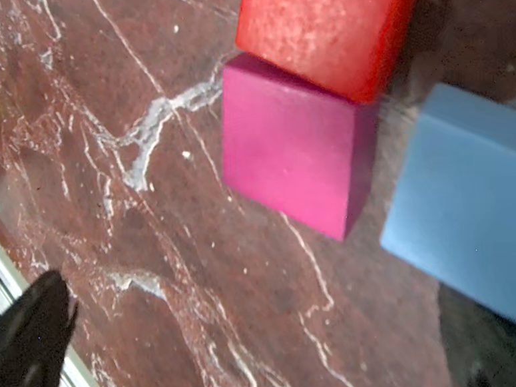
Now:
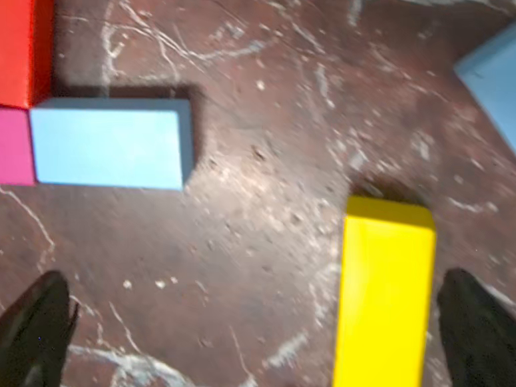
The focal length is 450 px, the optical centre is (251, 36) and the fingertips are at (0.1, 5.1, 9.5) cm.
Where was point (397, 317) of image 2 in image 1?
out of view
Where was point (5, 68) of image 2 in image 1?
[328, 7]
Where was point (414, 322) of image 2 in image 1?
out of view
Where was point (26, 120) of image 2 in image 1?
[352, 125]
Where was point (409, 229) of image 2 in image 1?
out of view
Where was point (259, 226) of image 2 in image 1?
out of view
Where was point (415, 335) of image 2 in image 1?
out of view
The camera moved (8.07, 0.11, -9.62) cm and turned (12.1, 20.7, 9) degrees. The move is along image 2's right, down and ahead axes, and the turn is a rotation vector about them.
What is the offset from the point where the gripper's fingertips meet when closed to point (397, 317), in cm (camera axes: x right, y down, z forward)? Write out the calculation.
Same point in image 1: out of view, so can't triangulate
Depth by eye ≈ 15.9 cm
Right of the camera ≈ 5.2 cm
Down from the camera ≈ 9.3 cm
From the fingertips = (right, down, depth) − fingertips = (5.2, 9.3, 15.9) − (0.1, 5.1, 9.5) = (5.1, 4.2, 6.4) cm
Between the fingers? no
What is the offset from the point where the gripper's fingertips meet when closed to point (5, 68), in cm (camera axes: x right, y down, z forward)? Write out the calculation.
Same point in image 1: (328, 7)
Lens distortion: small
With the camera's turn undone = (328, 7) rotated by (-12.1, -20.7, -9) degrees = (166, 104)
Disparity in x = 166 − 5 = 161 px
Pixels from centre = 166 − 251 = -85 px
Depth = (focal length × move right − pixels from centre × move ahead) ÷ disparity = (450 × 8.07 − (-85) × (-9.62)) ÷ 161 = (3631.5 − 817.7) ÷ 161 = 2813.8 ÷ 161 = 17.5 cm
Right of the camera = (x − centre x) × depth ÷ focal length = (5 − 251) × 17.5 ÷ 450 = -9.6 cm
Down from the camera = (y − centre y) × depth ÷ focal length = (68 − 36) × 17.5 ÷ 450 = 1.2 cm
From the fingertips = (right, down, depth) − fingertips = (-9.6, 1.2, 17.5) − (0.1, 5.1, 9.5) = (-9.7, -3.9, 8.0) cm
Between the fingers? no
